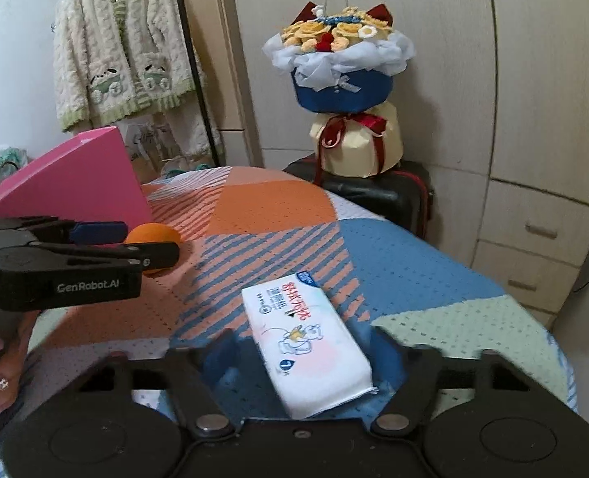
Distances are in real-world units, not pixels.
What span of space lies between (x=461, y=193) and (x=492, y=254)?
0.679 ft

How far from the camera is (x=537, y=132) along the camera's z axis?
19.74 inches

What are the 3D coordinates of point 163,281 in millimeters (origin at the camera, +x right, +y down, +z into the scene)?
(-101, 31, 219)

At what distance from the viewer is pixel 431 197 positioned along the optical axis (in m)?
0.645

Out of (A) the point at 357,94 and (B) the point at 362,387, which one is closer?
(B) the point at 362,387

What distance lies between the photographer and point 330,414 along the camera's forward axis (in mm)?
124

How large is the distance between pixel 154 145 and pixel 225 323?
1556 millimetres

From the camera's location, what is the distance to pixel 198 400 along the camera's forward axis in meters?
0.061

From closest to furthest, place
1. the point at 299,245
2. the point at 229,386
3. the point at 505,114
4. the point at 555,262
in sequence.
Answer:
the point at 229,386
the point at 299,245
the point at 505,114
the point at 555,262

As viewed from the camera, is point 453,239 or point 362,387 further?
point 453,239

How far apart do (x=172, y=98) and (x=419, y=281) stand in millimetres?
1092

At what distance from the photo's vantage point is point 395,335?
0.522 ft

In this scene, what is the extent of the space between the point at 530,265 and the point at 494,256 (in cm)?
11.7

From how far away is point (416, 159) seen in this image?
2.383 feet

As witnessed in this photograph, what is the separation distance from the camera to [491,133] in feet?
1.893

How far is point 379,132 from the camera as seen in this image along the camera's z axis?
549 mm

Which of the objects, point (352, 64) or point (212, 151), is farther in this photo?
point (212, 151)

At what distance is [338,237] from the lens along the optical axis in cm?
25.0

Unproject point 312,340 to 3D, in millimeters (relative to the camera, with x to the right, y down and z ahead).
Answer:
(9, 47, 137)

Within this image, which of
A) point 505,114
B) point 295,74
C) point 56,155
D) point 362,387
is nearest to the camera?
point 362,387

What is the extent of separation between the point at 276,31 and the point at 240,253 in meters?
0.766

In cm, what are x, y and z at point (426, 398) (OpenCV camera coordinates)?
(3.1, 3.7, 6.0)

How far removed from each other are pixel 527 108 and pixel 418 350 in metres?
0.705
